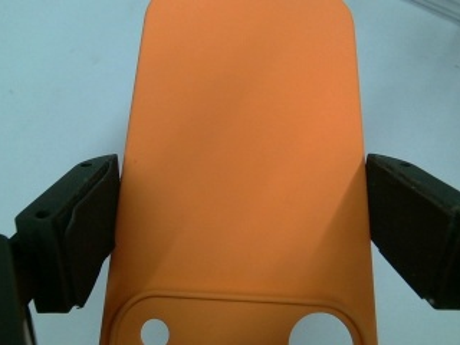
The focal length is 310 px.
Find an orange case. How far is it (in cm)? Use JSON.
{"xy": [240, 255], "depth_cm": 8.3}
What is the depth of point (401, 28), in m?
0.249
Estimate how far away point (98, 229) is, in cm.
7.8
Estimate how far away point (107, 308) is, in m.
0.081
